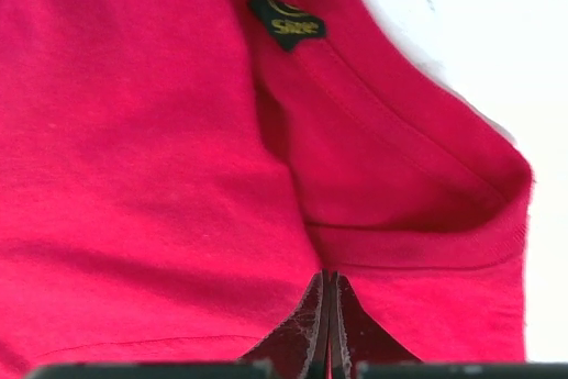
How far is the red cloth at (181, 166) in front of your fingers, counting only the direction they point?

0.022 m

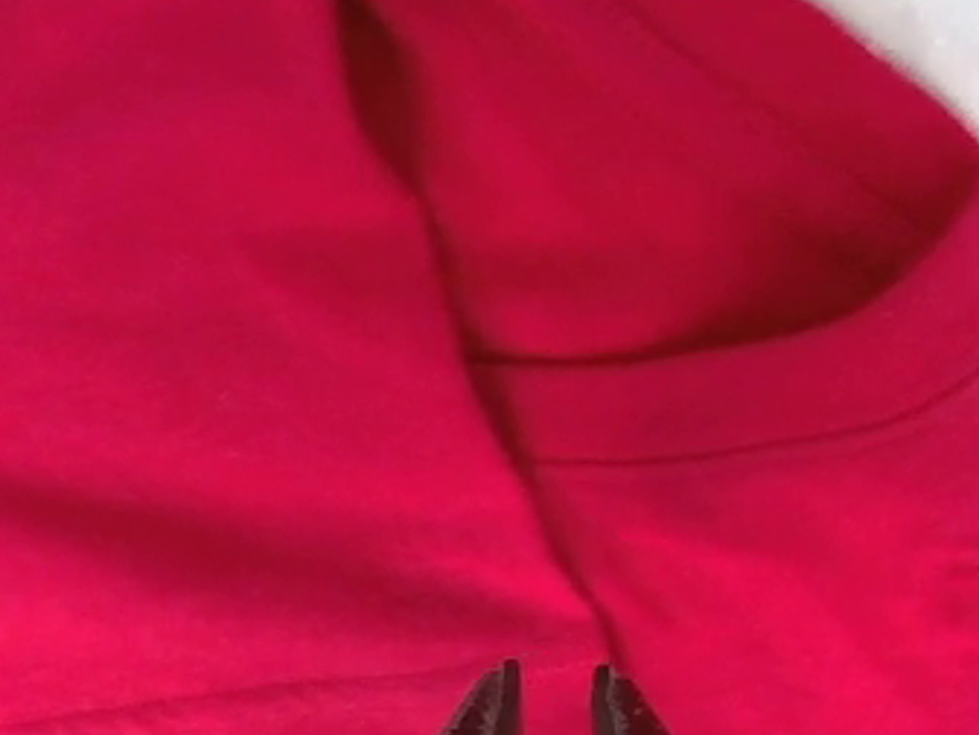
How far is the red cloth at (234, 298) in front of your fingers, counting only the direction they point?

0.049 m

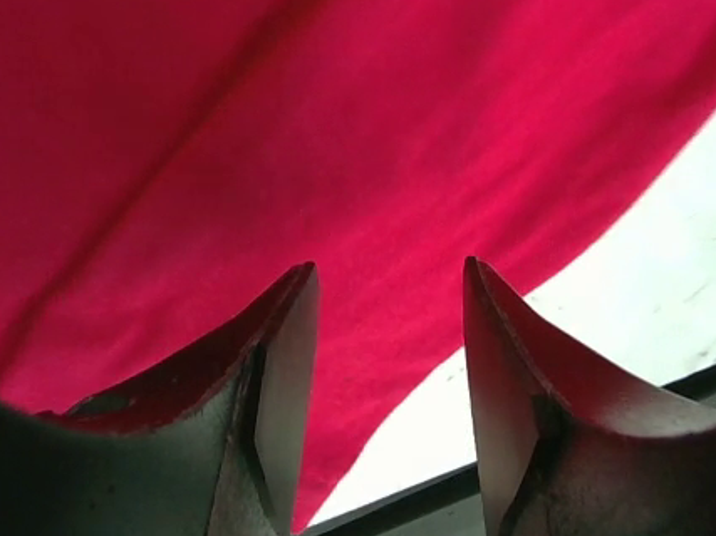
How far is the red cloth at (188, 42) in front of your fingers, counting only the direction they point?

0.019 m

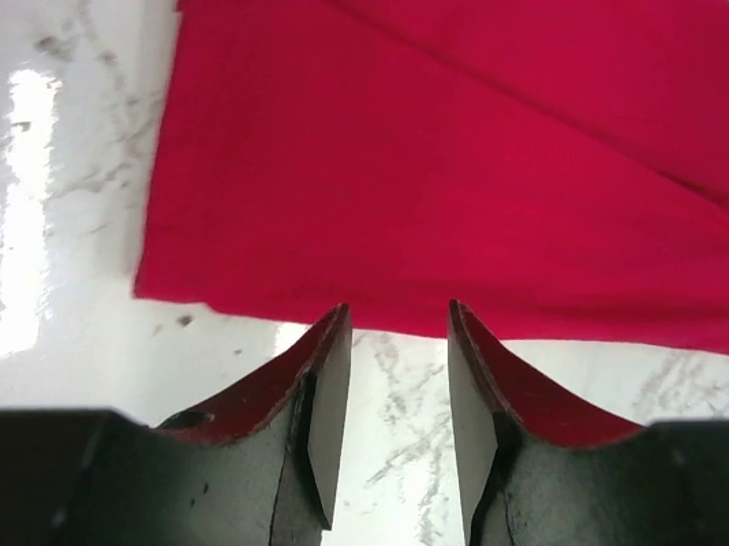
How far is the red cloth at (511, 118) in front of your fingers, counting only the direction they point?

0.131 m

